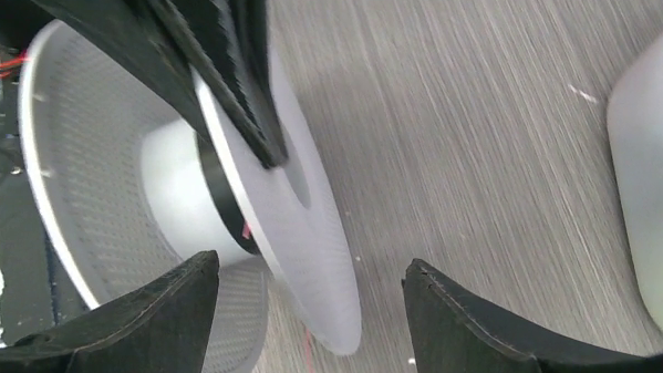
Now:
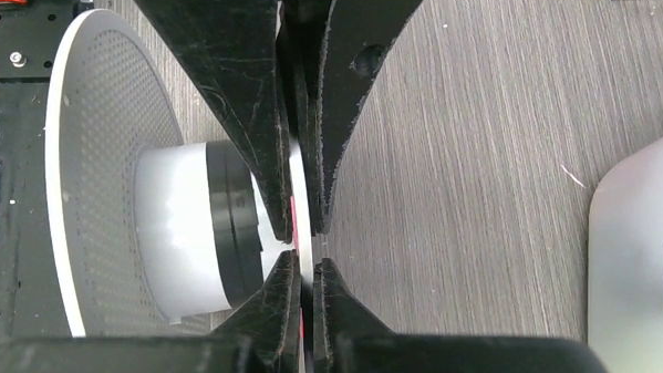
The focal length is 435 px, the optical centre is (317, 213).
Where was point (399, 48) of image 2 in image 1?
[380, 12]
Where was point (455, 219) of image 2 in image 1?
[471, 163]
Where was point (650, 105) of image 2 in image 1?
[654, 2]
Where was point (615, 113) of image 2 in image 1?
[617, 20]
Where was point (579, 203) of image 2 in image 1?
[595, 117]
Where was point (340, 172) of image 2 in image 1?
[346, 141]
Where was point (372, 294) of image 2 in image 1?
[404, 252]
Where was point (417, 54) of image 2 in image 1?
[400, 14]
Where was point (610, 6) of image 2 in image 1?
out of view
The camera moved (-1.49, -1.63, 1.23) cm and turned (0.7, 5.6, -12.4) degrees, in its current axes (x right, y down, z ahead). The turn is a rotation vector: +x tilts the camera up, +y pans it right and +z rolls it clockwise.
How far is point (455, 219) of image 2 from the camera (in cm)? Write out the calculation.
Same point in image 1: (471, 163)
Lens distortion: small
Without the rotation = (471, 163) rotated by (-0.7, -5.6, 12.4) degrees = (431, 198)
Shift in x = 431 - 455 = -24 px
Pixels from centre = 431 - 317 = 114 px
Depth = (focal length * move right - pixels from centre * move ahead) / shift = (435 * (-1.49) - 114 * 1.23) / (-24) = (-648.15 - 140.22) / (-24) = -788.37 / (-24) = 32.8 cm
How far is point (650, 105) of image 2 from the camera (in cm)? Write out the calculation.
Same point in image 1: (654, 2)
Lens distortion: small
Without the rotation = (654, 2) rotated by (-0.7, -5.6, 12.4) degrees = (622, 90)
Shift in x = 622 - 650 = -28 px
Pixels from centre = 622 - 317 = 305 px
Depth = (focal length * move right - pixels from centre * move ahead) / shift = (435 * (-1.49) - 305 * 1.23) / (-28) = (-648.15 - 375.15) / (-28) = -1023.3 / (-28) = 36.5 cm
